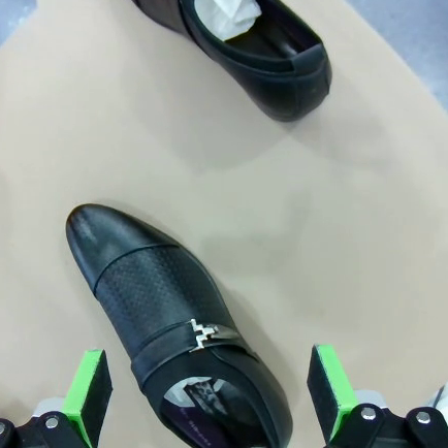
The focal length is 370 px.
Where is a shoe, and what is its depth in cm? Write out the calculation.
Pixel: (150, 262)
Endpoints: (131, 365), (225, 306)
Size in pixels = sqrt((225 - 131)^2 + (365 - 306)^2) = 111 px
Real size: about 9.0 cm
Depth = focal length * real size / size in pixels = 370 * 9.0 / 111 = 30.0 cm
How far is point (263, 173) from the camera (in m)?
0.32
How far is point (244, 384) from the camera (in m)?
0.26
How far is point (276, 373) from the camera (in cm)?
33.1
